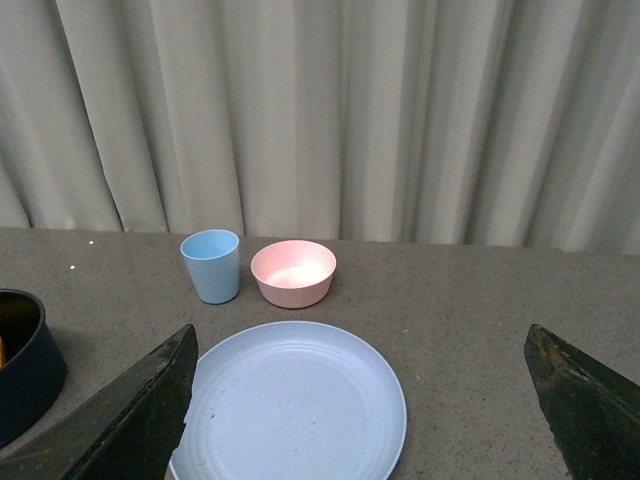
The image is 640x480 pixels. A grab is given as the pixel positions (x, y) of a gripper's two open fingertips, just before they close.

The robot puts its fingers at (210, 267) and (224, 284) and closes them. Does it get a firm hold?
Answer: Yes

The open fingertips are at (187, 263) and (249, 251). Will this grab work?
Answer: No

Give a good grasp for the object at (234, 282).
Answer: [[181, 277], [246, 268]]

